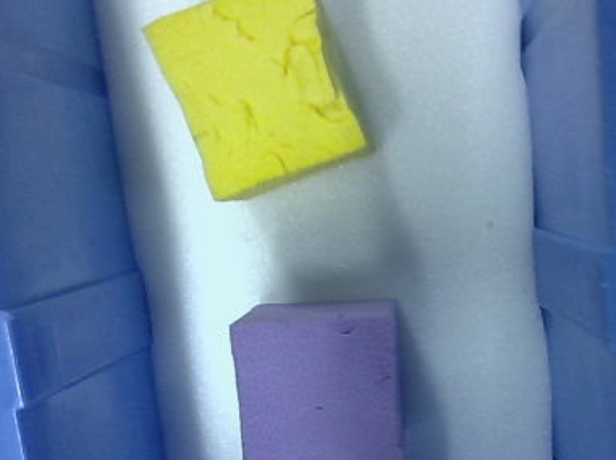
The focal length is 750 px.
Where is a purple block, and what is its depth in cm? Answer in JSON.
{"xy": [317, 363], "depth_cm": 26.3}
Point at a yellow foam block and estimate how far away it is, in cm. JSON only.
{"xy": [241, 60], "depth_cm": 24.5}
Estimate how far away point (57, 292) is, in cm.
25.4
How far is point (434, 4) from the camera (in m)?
0.296
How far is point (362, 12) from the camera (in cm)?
29.8
